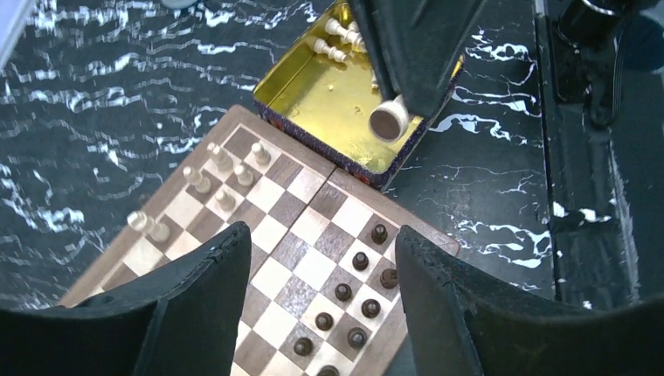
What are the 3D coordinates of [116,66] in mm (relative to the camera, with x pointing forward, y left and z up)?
(496, 287, 163)

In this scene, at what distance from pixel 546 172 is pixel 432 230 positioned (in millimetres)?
152

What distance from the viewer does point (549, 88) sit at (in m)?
0.437

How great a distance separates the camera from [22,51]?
518 mm

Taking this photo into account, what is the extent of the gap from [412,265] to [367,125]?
32.4 centimetres

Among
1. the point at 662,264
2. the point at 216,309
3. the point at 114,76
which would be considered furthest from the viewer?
the point at 114,76

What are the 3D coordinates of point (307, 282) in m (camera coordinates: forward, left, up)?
(0.351, 0.022, -0.087)

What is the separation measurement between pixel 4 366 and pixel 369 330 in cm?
31.9

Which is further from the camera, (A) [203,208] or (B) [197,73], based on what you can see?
(B) [197,73]

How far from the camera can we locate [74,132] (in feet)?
1.514

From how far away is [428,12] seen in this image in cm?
14.7

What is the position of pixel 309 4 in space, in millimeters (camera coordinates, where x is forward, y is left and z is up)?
(507, 30, 247)

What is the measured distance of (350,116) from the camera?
433 millimetres

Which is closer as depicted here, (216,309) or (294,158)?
(216,309)

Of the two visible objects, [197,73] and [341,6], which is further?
[197,73]

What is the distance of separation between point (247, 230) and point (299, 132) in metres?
0.250

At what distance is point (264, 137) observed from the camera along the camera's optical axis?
41.0 cm

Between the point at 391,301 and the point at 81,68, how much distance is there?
49.6 cm

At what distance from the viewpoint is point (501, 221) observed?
0.384 m

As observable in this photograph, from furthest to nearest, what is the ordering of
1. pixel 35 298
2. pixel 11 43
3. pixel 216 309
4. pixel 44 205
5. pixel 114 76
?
pixel 11 43 > pixel 114 76 > pixel 44 205 > pixel 35 298 > pixel 216 309

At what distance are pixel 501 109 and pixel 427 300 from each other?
38.6 centimetres

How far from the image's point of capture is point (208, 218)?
0.381 meters

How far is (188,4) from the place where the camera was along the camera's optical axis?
0.516m
